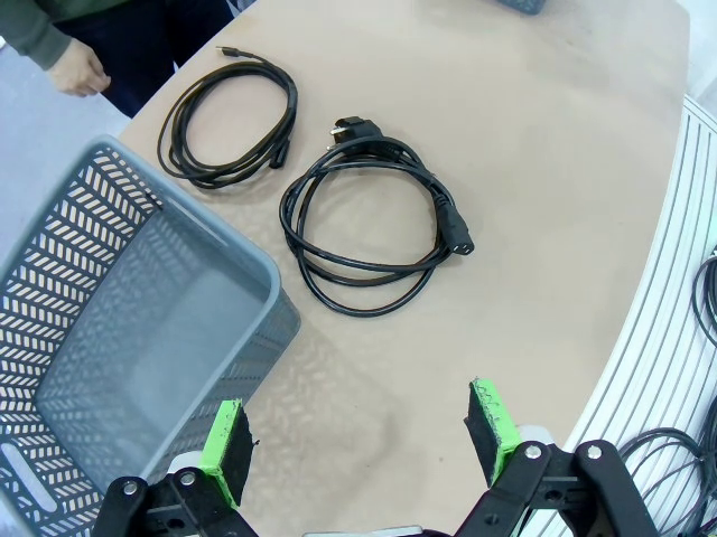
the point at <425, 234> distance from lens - 367 millimetres
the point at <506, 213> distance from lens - 371 millimetres
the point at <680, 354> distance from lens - 473 millimetres
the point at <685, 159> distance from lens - 547 millimetres
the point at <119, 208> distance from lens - 332 millimetres
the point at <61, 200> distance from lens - 265 millimetres
